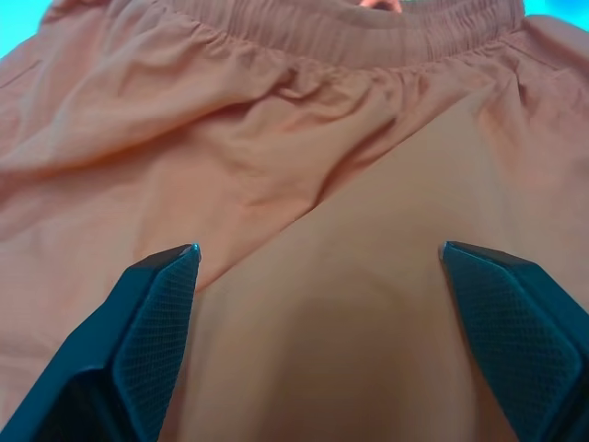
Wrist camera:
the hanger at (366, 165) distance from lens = not in this picture
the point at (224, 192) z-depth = 123 mm
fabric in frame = Y
